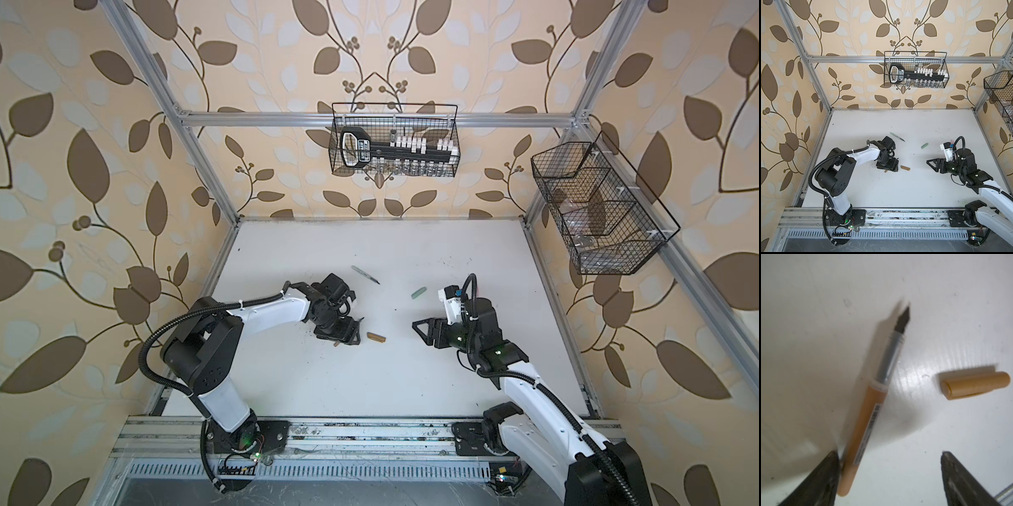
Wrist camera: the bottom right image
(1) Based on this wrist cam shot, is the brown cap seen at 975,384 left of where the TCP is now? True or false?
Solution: False
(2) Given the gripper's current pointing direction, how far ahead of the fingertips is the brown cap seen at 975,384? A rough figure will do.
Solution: Approx. 1 in
